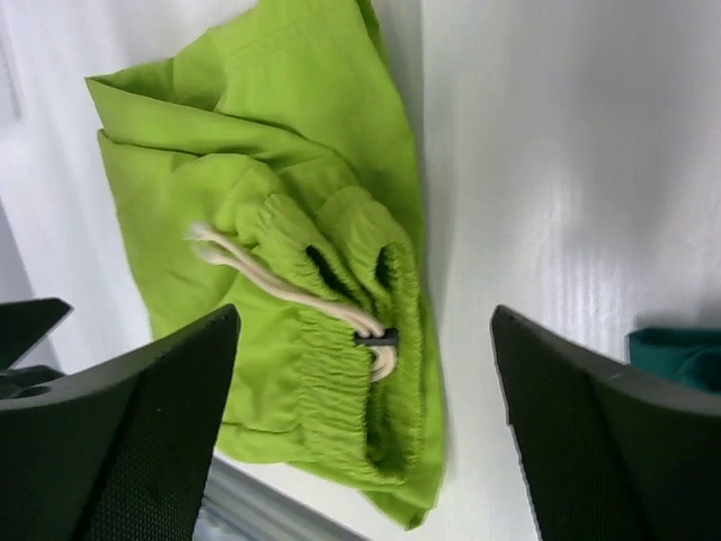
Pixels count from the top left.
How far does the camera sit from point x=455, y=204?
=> 22.3 centimeters.
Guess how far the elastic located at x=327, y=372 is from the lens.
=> 25.2 centimeters.
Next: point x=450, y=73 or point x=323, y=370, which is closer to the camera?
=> Point x=450, y=73.
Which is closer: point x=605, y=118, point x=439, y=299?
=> Point x=605, y=118.
